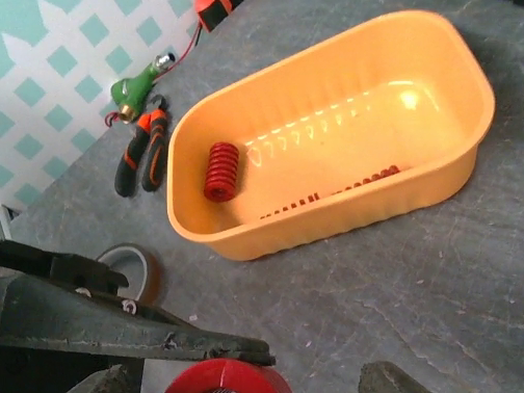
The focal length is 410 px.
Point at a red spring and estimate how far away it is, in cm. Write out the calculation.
Position in the image: (225, 155)
Edge pixels: (218, 202), (224, 143)
Size in the image = √((224 - 218)² + (202 - 143)²) = 59 px
Real size ≈ 5.7 cm
Distance from the camera = focal length · real size / size in the image = 410 · 5.7 / 59 = 39.6 cm
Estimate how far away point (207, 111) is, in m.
0.380
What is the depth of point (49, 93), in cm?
54.3
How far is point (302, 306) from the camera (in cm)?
31.1
